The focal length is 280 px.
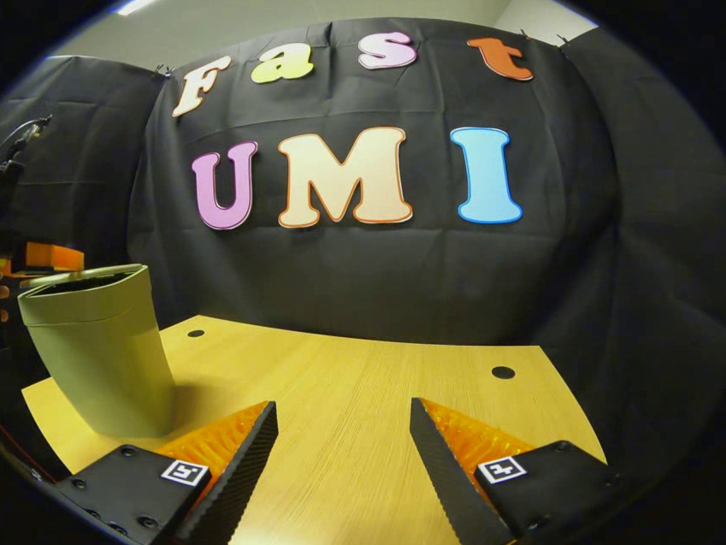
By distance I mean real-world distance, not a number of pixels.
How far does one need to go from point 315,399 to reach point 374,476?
0.691 feet

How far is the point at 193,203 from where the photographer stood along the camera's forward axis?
0.81 meters

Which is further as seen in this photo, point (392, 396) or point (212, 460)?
point (392, 396)

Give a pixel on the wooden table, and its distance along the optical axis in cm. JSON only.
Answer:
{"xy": [354, 402], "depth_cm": 45.2}

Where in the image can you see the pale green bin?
(97, 352)

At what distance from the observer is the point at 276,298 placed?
2.675 ft

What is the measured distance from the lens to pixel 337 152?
0.71 meters

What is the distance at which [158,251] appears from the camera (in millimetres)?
884

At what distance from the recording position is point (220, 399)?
420 mm

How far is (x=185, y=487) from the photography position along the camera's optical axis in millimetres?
46

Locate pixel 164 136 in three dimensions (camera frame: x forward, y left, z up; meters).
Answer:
(0.780, 0.750, 0.645)

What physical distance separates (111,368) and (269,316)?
60.1 cm

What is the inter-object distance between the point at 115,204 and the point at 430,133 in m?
1.17

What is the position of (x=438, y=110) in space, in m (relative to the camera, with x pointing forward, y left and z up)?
(0.650, -0.218, 0.517)

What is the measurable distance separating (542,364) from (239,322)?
90.1cm

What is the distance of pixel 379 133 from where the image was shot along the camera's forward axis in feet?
2.24

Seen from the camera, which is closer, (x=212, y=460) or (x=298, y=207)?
(x=212, y=460)

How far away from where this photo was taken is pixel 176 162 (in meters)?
0.81

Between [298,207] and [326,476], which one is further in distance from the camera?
[298,207]
